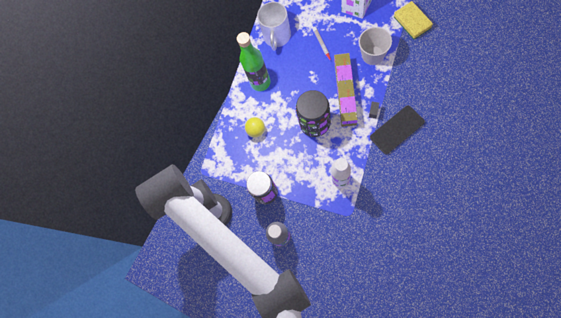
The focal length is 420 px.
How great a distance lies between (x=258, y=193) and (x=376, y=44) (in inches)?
21.82

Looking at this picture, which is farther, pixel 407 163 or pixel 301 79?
pixel 301 79

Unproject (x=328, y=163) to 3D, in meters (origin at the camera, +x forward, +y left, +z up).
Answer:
(1.130, -0.129, -0.012)

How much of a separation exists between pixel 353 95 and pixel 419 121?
0.188m

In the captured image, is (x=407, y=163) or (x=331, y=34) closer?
(x=407, y=163)

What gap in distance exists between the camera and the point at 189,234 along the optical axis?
735 millimetres

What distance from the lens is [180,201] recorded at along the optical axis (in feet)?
2.413

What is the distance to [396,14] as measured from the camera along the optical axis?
1204mm

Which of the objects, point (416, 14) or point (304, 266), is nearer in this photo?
point (304, 266)

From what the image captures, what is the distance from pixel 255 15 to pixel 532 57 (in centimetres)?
124.8

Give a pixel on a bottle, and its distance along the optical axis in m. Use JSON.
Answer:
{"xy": [278, 234], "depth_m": 0.985}

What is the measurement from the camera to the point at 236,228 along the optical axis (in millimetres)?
1114

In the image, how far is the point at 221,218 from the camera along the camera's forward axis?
109.1 cm

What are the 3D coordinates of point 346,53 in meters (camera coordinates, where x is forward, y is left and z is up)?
(1.172, -0.184, 0.295)

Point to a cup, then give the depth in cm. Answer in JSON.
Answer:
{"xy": [374, 44], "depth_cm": 120.0}

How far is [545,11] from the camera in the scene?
1172 millimetres

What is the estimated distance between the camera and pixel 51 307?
1903 millimetres

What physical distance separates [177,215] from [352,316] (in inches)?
21.01

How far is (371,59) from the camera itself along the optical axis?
1150 millimetres

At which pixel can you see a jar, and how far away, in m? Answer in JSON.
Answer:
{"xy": [262, 187], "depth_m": 1.020}
